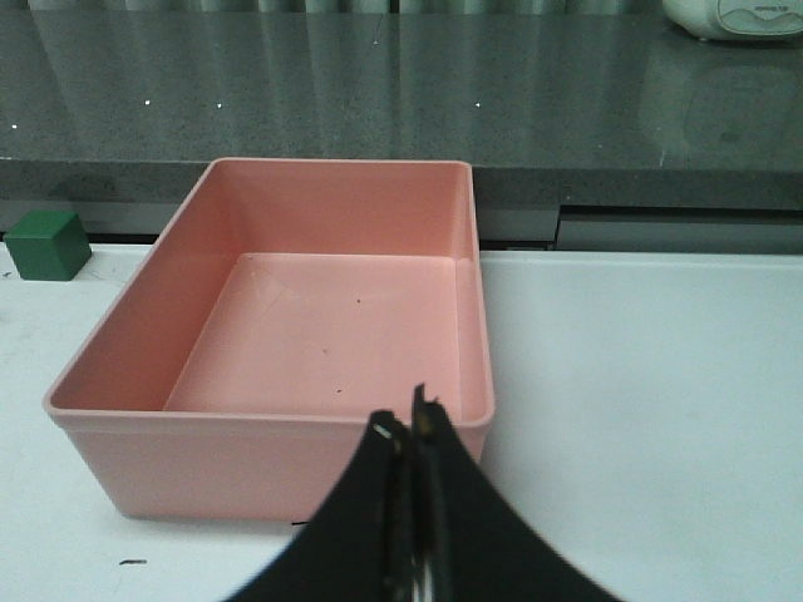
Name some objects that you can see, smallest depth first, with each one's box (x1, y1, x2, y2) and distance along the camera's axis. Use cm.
1. pink plastic bin: [45, 159, 494, 520]; 50.4 cm
2. green cube: [4, 211, 92, 281]; 57.6 cm

